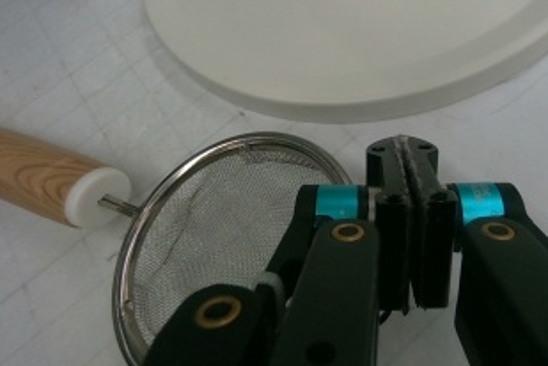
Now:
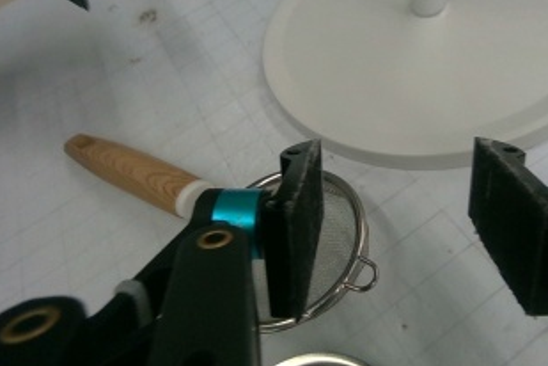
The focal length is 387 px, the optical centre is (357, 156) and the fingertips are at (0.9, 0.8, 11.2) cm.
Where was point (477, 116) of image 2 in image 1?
[433, 45]
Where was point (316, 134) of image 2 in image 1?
[220, 86]
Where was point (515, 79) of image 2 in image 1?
out of view
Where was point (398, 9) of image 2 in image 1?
out of view
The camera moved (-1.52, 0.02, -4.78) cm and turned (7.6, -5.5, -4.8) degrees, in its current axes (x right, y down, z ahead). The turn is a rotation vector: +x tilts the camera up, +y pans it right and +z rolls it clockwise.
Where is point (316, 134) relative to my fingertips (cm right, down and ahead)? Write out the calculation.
Match in image 1: (220, 86)
Lens distortion: small
Without the rotation = (220, 86) rotated by (-7.6, 5.5, 4.8) degrees = (266, 130)
Disparity in x = 266 - 316 = -50 px
Pixels from centre = 266 - 357 = -91 px
Depth = (focal length × move right - pixels from centre × move ahead) / disparity = (387 × (-1.52) - (-91) × (-4.78)) / (-50) = (-588.24 - 434.98) / (-50) = -1023.22 / (-50) = 20.5 cm
Right of the camera = (x - centre x) × depth / focal length = (316 - 357) × 20.5 / 387 = -2.2 cm
Down from the camera = (y - centre y) × depth / focal length = (134 - 156) × 20.5 / 387 = -1.2 cm
From the fingertips = (right, down, depth) - fingertips = (-2.2, -1.2, 20.5) - (0.9, 0.8, 11.2) = (-3.1, -2.0, 9.3) cm
Between the fingers? no
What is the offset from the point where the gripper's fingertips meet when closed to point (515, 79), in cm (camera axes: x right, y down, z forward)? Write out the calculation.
Match in image 1: out of view, so can't triangulate
Depth ≈ 18.1 cm
Right of the camera = (x - centre x) × depth / focal length = (515 - 357) × 18.1 / 387 = 7.4 cm
Down from the camera = (y - centre y) × depth / focal length = (79 - 156) × 18.1 / 387 = -3.6 cm
From the fingertips = (right, down, depth) - fingertips = (7.4, -3.6, 18.1) - (0.9, 0.8, 11.2) = (6.5, -4.4, 6.9) cm
Between the fingers? no
